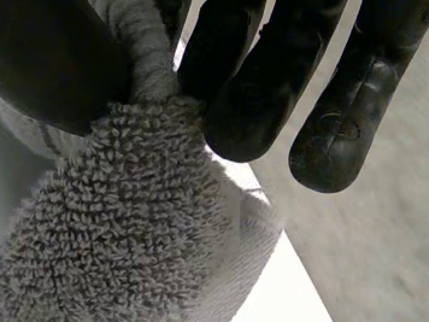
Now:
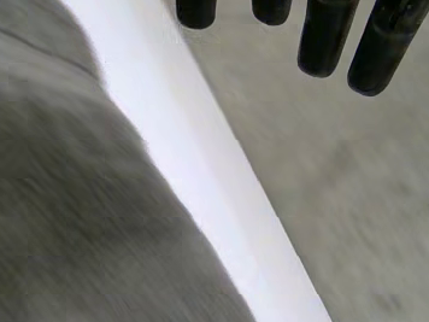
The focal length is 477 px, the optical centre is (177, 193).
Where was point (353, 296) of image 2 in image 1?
[276, 162]
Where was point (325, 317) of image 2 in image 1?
[252, 180]
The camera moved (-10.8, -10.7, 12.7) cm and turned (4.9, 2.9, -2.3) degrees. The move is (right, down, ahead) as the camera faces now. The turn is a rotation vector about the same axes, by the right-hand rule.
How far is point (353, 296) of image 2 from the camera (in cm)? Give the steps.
Same point in image 1: (276, 162)
Lens distortion: small
Without the rotation = (276, 162) rotated by (-4.9, -2.9, 2.3) degrees = (251, 206)
Parallax in x = 251 − 353 = -102 px
Pixels from centre = 251 − 177 = 74 px
Depth = (focal length × move right − pixels from centre × move ahead) / parallax = (477 × (-10.8) − 74 × 12.7) / (-102) = (-5151.6 − 939.8) / (-102) = -6091.4 / (-102) = 59.7 cm
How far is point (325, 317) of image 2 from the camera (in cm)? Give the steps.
Same point in image 1: (252, 180)
Lens distortion: small
Without the rotation = (252, 180) rotated by (-4.9, -2.9, 2.3) degrees = (227, 223)
Parallax in x = 227 − 325 = -98 px
Pixels from centre = 227 − 177 = 50 px
Depth = (focal length × move right − pixels from centre × move ahead) / parallax = (477 × (-10.8) − 50 × 12.7) / (-98) = (-5151.6 − 635) / (-98) = -5786.6 / (-98) = 59.0 cm
